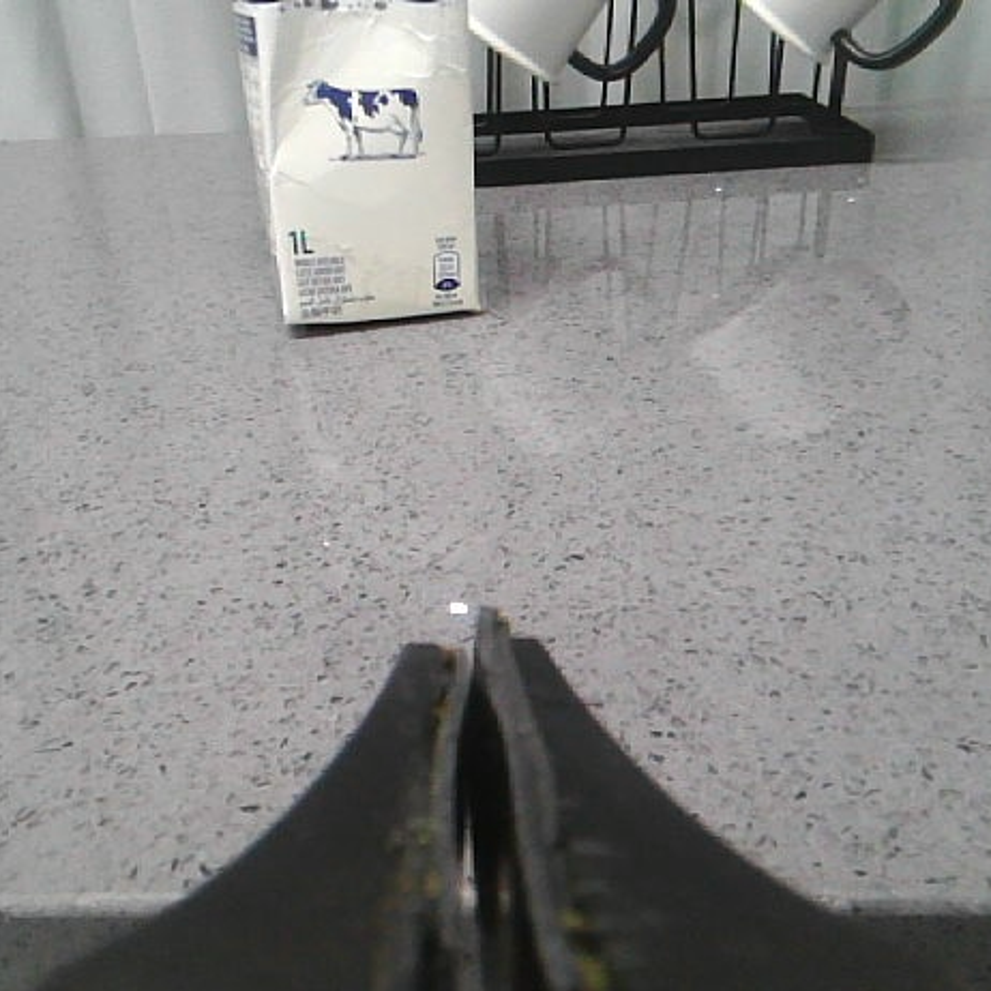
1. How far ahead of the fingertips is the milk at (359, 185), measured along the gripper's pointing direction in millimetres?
283 millimeters
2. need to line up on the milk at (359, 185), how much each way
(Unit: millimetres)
32 millimeters to the left, then 36 millimeters up
